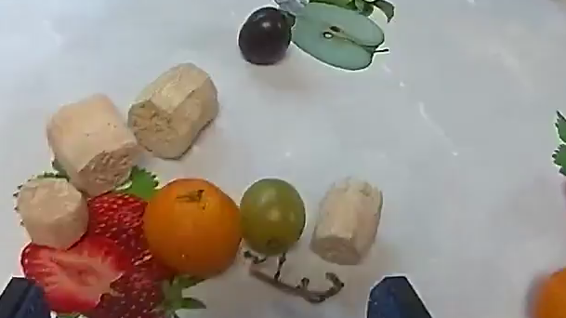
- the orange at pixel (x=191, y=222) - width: 33 millimetres
